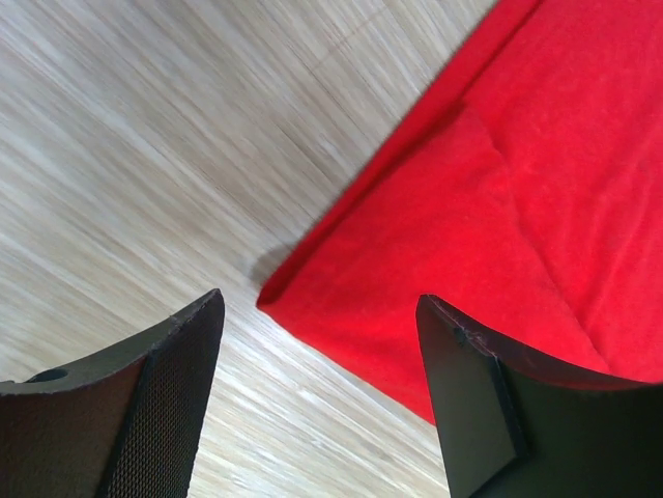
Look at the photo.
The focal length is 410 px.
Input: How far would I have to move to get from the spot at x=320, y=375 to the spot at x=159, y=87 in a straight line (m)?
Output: 0.154
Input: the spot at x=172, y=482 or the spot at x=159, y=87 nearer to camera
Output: spot at x=172, y=482
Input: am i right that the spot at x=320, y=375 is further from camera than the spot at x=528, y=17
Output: yes
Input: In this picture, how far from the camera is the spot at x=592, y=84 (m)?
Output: 0.189
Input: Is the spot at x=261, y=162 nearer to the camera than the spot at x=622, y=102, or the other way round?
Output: spot at x=261, y=162
